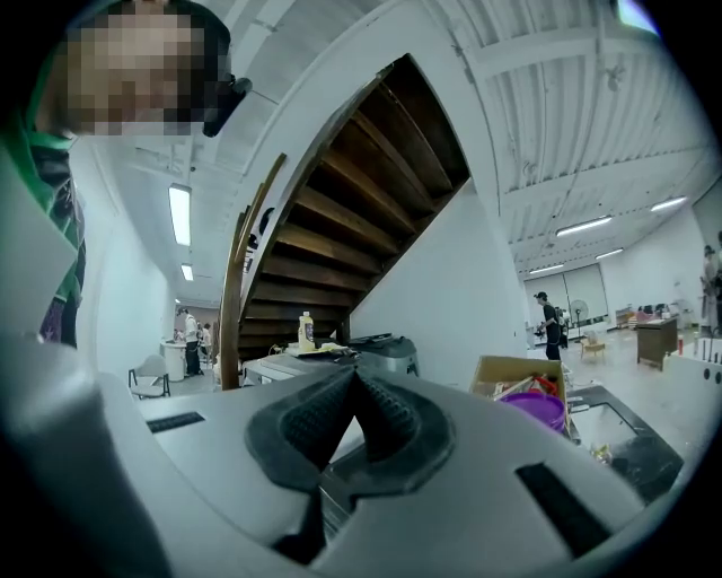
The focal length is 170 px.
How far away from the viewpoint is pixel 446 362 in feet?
4.42

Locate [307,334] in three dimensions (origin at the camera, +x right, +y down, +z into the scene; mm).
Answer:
(-278, 274, 875)

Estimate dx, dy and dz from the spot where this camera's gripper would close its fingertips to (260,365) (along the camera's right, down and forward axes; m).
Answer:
(-0.492, 0.357, 0.633)

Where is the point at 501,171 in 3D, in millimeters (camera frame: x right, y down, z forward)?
(1262, -1002, 1079)

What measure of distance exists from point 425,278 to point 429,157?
3.494ft

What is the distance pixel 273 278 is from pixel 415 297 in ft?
4.46

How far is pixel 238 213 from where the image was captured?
151.5 centimetres

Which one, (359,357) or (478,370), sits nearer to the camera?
(359,357)

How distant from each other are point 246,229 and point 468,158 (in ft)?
6.27

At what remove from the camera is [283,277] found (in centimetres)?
135.3

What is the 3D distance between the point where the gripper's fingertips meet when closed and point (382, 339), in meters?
1.34

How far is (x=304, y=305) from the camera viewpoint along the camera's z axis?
73.48 inches

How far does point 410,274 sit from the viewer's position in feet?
5.62

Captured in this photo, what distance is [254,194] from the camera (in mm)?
1305

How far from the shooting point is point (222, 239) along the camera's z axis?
7.265ft

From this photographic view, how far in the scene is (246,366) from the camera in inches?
30.06

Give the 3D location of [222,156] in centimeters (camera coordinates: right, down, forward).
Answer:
(-119.2, -111.7, 103.5)

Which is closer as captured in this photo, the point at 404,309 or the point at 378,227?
the point at 378,227

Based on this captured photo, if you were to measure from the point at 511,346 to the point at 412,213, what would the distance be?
1.48 meters

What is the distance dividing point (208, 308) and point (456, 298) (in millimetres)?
6576

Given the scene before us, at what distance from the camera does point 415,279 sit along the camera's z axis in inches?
65.72

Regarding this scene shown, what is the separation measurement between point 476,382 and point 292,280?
166.3 cm

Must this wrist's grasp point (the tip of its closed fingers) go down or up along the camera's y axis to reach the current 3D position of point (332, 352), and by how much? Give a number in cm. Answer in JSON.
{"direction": "down", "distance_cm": 27.1}

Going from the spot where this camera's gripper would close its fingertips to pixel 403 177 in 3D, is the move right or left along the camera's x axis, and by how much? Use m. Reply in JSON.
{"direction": "right", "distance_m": 0.337}

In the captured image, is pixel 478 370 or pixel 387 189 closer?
pixel 478 370

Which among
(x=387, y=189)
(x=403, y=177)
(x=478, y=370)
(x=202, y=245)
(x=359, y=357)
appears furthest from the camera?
(x=202, y=245)

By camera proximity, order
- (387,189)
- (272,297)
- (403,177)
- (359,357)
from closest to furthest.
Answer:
(359,357)
(403,177)
(387,189)
(272,297)
